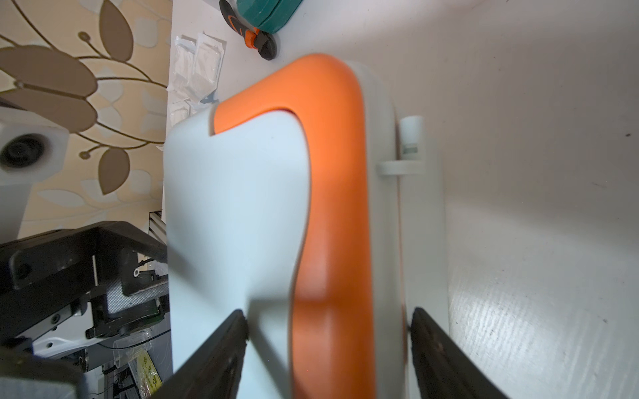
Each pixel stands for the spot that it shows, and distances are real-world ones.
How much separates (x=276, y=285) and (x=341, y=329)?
29mm

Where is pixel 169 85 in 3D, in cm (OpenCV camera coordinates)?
(-35.4, -23.5, 51.2)

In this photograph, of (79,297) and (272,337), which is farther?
(79,297)

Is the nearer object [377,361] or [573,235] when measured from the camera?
[377,361]

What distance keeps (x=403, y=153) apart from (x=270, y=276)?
0.068 metres

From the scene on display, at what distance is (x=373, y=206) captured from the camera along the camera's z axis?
0.248ft

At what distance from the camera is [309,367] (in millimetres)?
77

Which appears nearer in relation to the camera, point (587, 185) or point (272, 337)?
point (272, 337)

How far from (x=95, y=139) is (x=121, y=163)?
69mm

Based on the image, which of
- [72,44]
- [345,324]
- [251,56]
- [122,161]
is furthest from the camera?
[122,161]

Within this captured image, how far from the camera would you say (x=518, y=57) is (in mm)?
159

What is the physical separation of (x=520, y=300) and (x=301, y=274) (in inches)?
6.95

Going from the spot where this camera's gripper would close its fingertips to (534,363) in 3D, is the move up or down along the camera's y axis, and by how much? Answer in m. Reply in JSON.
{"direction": "down", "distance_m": 0.060}

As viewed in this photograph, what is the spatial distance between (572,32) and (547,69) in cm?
2.2

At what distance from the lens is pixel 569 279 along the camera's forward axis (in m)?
0.147

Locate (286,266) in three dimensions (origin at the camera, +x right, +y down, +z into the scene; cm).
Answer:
(-1.4, 2.5, 8.3)

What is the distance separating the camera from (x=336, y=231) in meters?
0.073

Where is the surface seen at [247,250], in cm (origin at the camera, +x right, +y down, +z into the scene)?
(-3.4, 2.2, 9.7)

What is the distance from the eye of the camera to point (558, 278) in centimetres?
15.0

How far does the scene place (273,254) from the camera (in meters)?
0.087

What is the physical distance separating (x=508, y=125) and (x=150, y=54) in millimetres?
755

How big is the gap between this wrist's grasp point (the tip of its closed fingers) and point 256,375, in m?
0.036

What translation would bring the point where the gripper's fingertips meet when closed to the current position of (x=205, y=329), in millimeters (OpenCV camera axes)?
(-69, 21, 33)

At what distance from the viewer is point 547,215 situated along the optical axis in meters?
0.152

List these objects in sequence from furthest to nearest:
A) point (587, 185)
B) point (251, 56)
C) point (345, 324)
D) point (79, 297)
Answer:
point (251, 56) → point (79, 297) → point (587, 185) → point (345, 324)

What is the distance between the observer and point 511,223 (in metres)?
0.163

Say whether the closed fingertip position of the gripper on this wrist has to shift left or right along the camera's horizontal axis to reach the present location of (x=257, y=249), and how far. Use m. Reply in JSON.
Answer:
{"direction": "left", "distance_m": 0.029}
